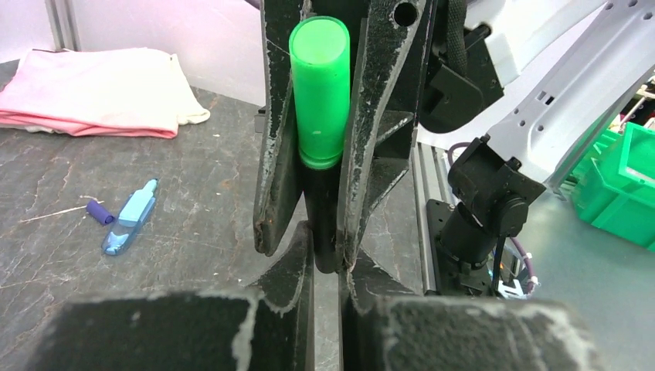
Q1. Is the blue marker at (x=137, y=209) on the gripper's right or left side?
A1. left

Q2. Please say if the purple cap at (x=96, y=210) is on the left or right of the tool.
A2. left

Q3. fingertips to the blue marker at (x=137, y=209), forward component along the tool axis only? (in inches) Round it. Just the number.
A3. 5

